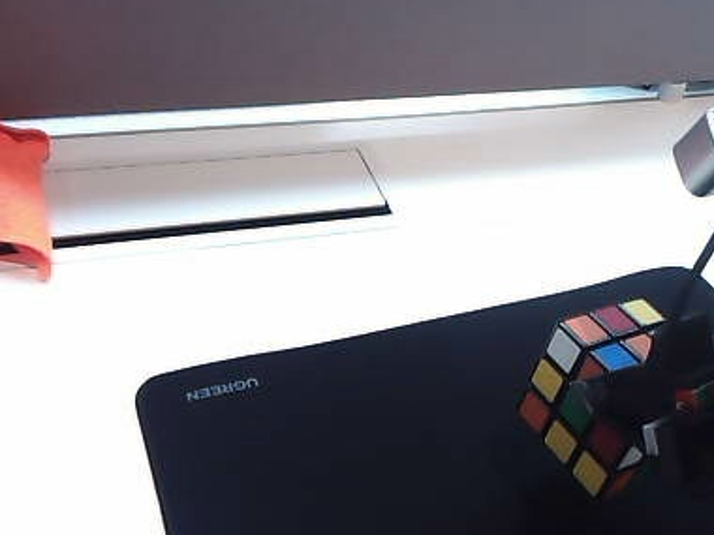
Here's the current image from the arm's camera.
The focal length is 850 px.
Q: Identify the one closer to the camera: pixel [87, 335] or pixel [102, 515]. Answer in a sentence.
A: Pretty sure it's pixel [102, 515].
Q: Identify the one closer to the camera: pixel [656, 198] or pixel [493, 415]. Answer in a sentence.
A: Pretty sure it's pixel [493, 415].
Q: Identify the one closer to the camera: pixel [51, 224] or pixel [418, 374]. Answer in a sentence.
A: Pretty sure it's pixel [418, 374].
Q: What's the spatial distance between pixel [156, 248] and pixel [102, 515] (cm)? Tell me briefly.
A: roughly 19.9 cm
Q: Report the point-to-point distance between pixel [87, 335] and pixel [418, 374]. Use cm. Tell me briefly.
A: Close to 18.1 cm.
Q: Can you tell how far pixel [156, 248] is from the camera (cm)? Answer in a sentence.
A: Its depth is about 55.3 cm.
